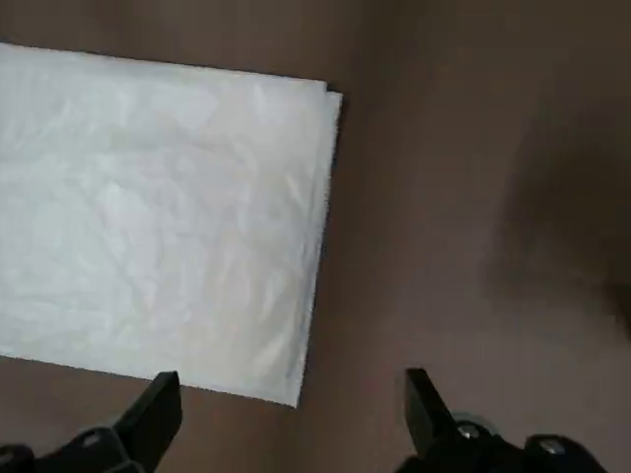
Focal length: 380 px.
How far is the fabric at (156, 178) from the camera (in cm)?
56.6
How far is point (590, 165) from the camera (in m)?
0.511
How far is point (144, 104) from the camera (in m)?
0.535
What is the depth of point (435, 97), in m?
0.513
